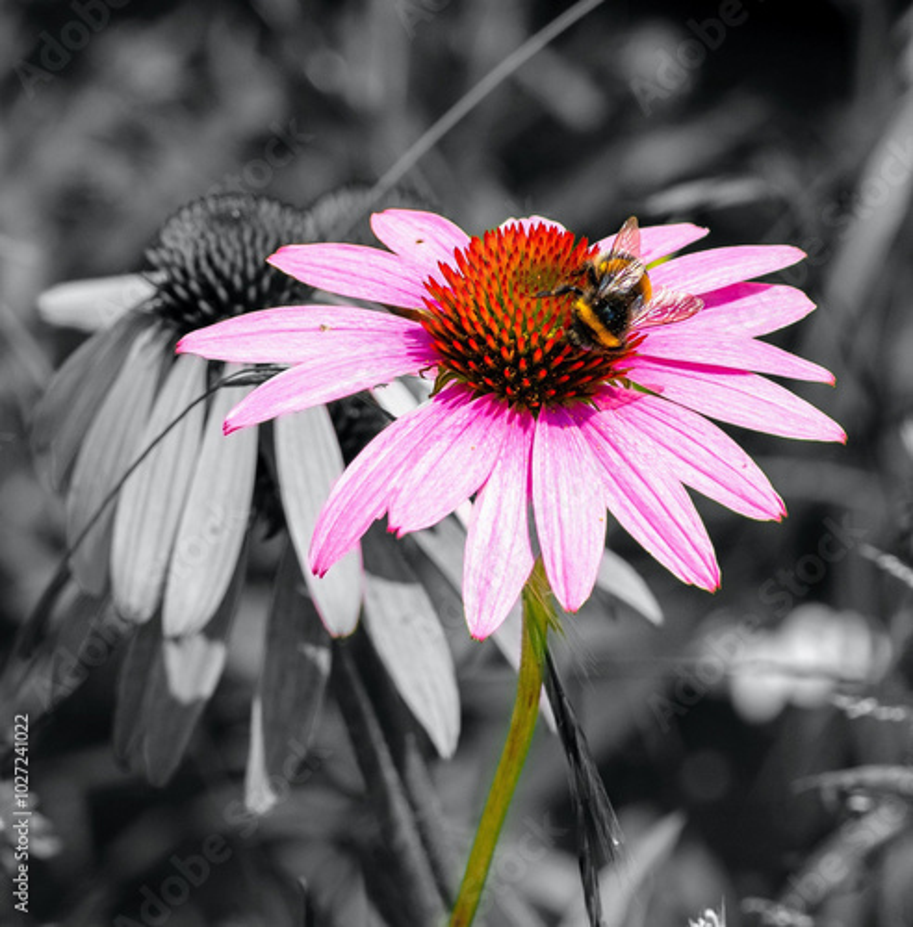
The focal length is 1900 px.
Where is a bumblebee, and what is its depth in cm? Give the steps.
Pixel: (620, 297)
Opposite edges: (568, 329), (687, 293)
Size in the image = sqrt((687 - 568)^2 + (329 - 293)^2) = 124 px
Physical size: about 1.9 cm
Depth = focal length * physical size / size in the image = 1900 * 1.9 / 124 = 29.1 cm
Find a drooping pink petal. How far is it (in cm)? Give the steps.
Pixel: (297, 334)
Opposite edges: (179, 343), (420, 325)
Size in the image = sqrt((420 - 179)^2 + (343 - 325)^2) = 242 px
Physical size: about 3.6 cm
Depth = focal length * physical size / size in the image = 1900 * 3.6 / 242 = 28.3 cm
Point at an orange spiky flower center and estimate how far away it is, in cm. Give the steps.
Pixel: (516, 319)
Opposite edges: (474, 238), (561, 405)
Size in the image = sqrt((561 - 474)^2 + (405 - 238)^2) = 188 px
Physical size: about 2.9 cm
Depth = focal length * physical size / size in the image = 1900 * 2.9 / 188 = 29.3 cm
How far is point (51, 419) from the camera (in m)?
0.361
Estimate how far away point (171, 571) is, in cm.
31.7
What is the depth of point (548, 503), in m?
0.262
